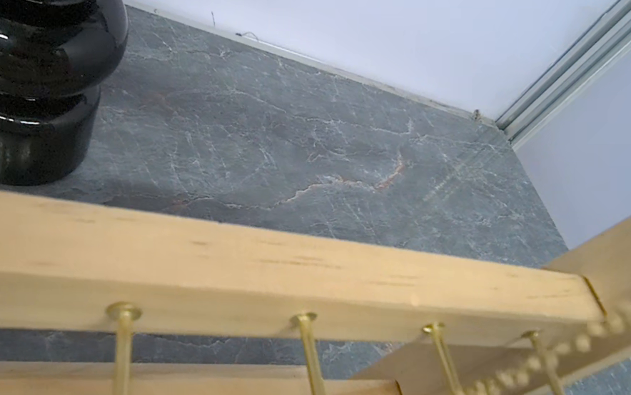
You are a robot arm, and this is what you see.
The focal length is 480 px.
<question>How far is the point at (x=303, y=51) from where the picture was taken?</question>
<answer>The distance from the camera to the point at (x=303, y=51) is 0.571 meters.</answer>
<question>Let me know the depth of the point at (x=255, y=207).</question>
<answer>The distance between the lens and the point at (x=255, y=207) is 0.370 meters.</answer>
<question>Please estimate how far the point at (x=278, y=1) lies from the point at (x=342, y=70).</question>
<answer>The 3D distance between the point at (x=278, y=1) and the point at (x=342, y=70) comes to 0.123 meters.</answer>
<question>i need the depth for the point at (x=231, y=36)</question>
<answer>Relative to the camera, the point at (x=231, y=36) sits at a depth of 0.497 meters.</answer>
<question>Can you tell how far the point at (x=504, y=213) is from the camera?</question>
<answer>The image puts the point at (x=504, y=213) at a depth of 0.568 meters.</answer>
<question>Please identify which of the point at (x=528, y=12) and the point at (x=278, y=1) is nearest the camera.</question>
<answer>The nearer to the camera, of the point at (x=528, y=12) and the point at (x=278, y=1), is the point at (x=278, y=1).</answer>
